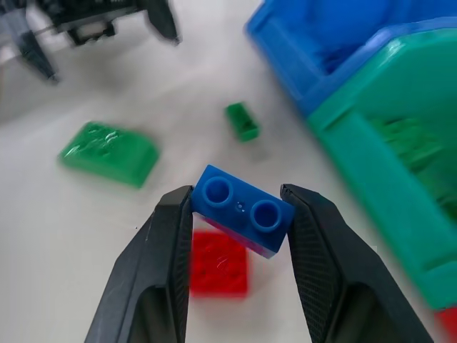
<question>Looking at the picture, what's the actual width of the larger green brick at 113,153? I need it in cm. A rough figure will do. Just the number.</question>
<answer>3</answer>
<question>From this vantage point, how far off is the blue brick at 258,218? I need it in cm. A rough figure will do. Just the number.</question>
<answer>9</answer>
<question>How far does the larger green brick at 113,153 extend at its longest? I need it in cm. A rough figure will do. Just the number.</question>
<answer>6</answer>
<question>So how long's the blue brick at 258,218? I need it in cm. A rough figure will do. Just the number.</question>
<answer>3</answer>
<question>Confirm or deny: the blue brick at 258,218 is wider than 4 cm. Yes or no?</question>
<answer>no</answer>
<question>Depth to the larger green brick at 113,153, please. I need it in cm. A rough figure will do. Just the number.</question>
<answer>18</answer>
